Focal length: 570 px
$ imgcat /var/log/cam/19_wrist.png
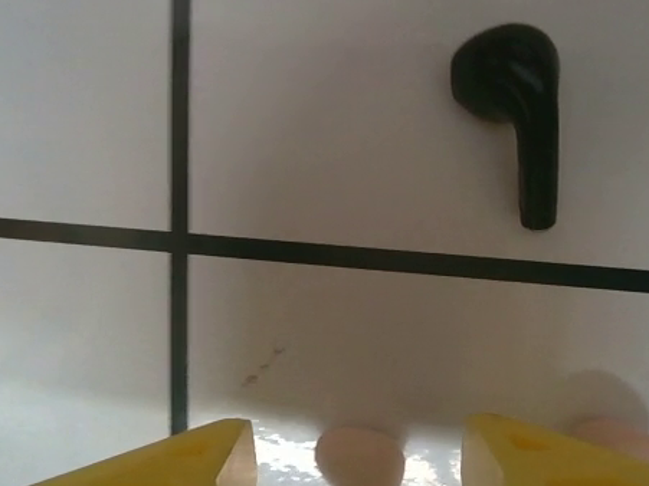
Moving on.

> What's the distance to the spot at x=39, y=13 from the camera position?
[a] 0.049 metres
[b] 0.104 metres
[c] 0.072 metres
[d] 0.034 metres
[b]
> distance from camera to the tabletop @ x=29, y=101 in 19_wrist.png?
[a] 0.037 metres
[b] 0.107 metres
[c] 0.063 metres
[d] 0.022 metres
[b]
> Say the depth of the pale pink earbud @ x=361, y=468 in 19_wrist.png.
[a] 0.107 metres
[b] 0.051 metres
[a]
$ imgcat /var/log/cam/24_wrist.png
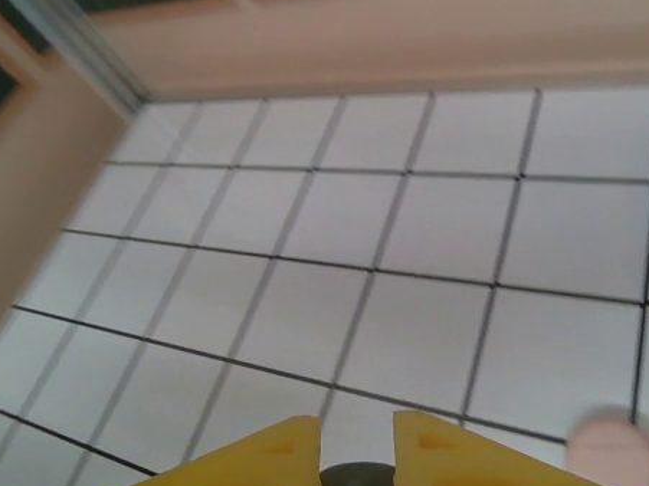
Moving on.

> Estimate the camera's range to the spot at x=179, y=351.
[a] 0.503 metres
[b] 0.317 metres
[a]
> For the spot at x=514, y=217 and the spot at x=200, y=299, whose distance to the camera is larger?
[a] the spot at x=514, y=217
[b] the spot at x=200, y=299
[b]
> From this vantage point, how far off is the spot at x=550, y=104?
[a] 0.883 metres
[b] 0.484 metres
[b]
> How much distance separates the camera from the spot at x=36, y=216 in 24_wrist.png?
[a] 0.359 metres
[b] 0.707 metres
[b]
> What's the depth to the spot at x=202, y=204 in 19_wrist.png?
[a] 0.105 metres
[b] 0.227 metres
[a]
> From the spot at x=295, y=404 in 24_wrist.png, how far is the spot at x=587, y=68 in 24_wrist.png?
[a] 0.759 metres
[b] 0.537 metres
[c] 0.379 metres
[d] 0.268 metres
[c]
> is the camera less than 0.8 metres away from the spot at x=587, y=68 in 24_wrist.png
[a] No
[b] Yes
[b]
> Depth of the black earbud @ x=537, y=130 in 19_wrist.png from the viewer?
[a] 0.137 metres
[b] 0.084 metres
[b]
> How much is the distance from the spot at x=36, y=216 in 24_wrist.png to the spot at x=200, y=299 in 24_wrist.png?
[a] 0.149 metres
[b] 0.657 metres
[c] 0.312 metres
[c]
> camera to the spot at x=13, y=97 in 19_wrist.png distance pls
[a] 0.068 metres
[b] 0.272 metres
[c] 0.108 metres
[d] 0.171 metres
[c]
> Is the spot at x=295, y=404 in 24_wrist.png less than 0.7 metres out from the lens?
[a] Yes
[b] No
[a]
